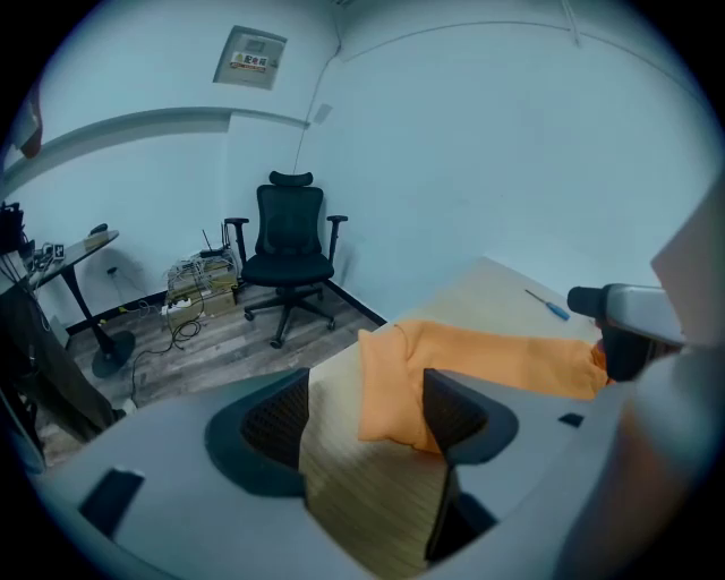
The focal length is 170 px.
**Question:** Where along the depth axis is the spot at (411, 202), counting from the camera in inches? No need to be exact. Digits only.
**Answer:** 34

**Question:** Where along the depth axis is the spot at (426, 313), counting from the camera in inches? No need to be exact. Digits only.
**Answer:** 8

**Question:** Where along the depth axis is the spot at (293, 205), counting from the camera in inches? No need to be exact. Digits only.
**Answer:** 45

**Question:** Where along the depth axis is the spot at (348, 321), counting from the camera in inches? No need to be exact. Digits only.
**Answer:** 50

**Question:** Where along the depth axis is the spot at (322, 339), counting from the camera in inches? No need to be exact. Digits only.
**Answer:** 42

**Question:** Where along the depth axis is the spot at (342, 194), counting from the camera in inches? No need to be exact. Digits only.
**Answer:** 47

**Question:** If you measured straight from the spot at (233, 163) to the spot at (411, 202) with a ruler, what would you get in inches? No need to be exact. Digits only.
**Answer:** 52

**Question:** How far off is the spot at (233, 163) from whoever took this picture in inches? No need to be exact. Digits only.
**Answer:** 36

